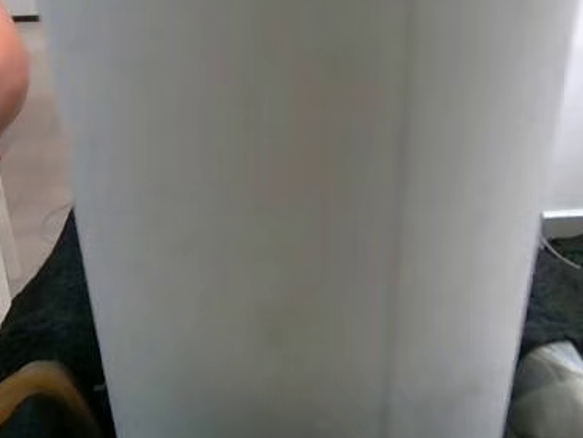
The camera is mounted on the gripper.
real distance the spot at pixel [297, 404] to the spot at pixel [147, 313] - 1.7 centimetres
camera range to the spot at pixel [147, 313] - 6.5 centimetres
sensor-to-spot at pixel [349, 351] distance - 6.3 centimetres
